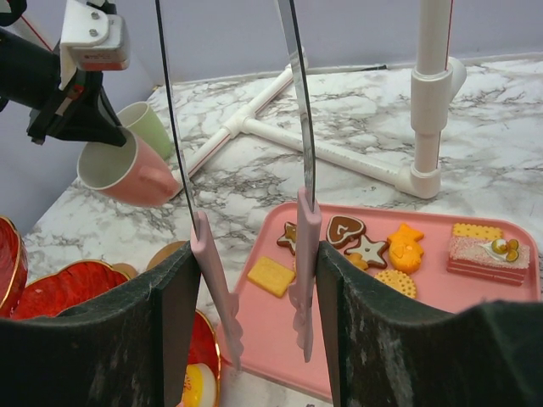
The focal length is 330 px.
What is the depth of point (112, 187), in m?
0.367
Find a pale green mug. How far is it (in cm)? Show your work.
Position in the image: (138, 116)
Edges: (127, 106), (171, 150)
Size in the image = √((171 − 127)² + (150 − 106)²) = 62 px
Actual size ≈ 11.7 cm
Distance from the camera = focal length × actual size / size in the image = 330 × 11.7 / 62 = 62.3 cm
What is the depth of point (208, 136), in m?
0.670
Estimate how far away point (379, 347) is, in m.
0.066
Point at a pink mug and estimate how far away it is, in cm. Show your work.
Position in the image: (131, 174)
Edges: (94, 142), (157, 205)
Size in the image = √((157 − 94)² + (205 − 142)²) = 89 px
Actual size ≈ 10.5 cm
Distance from the camera = focal length × actual size / size in the image = 330 × 10.5 / 89 = 38.9 cm
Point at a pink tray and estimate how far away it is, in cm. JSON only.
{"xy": [272, 356], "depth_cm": 35.5}
